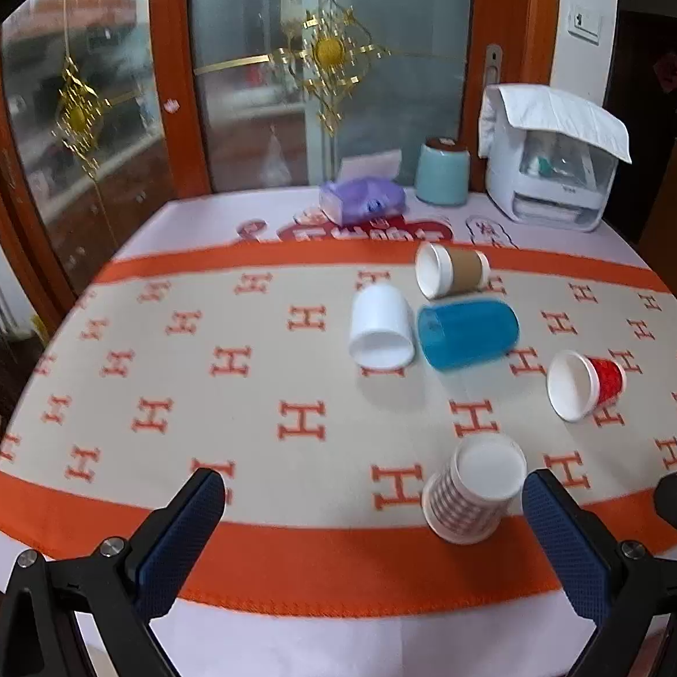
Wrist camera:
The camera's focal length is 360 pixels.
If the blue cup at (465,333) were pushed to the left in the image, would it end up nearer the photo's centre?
yes

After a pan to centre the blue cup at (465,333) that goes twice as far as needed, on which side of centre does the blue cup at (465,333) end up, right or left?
left

